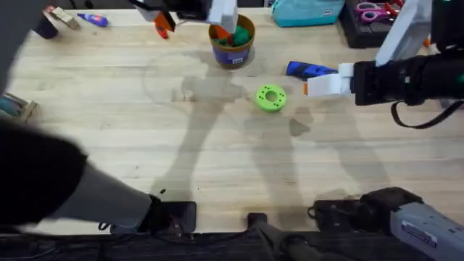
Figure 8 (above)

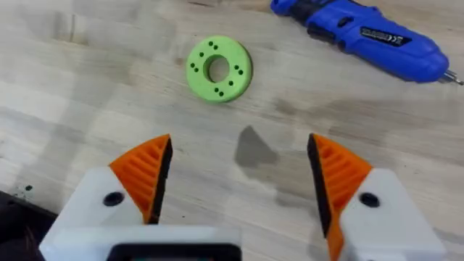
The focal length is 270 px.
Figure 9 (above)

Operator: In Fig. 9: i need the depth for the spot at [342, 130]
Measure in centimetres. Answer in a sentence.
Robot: The distance between the lens and the spot at [342, 130] is 33.5 centimeters.
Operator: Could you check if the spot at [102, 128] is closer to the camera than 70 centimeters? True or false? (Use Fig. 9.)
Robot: true
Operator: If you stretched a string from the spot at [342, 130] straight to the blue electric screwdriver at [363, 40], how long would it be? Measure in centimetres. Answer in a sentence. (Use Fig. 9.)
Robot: The distance separating the spot at [342, 130] and the blue electric screwdriver at [363, 40] is roughly 11.0 centimeters.
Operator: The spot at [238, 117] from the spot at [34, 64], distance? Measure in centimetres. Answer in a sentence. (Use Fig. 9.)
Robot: Measured in 3D, the distance from the spot at [238, 117] to the spot at [34, 64] is 37.3 centimeters.
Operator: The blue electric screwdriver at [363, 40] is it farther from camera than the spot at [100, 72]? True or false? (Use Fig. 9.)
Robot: false
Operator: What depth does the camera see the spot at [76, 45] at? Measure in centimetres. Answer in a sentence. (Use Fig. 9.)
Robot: Along the camera's viewing axis, the spot at [76, 45] is 43.3 centimeters out.
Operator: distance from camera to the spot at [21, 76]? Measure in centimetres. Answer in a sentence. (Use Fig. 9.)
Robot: By my estimate, the spot at [21, 76] is 46.5 centimeters from the camera.
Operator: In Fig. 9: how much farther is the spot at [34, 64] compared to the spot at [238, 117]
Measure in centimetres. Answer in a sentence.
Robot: The depth gap between the spot at [238, 117] and the farther spot at [34, 64] is 8.8 centimeters.
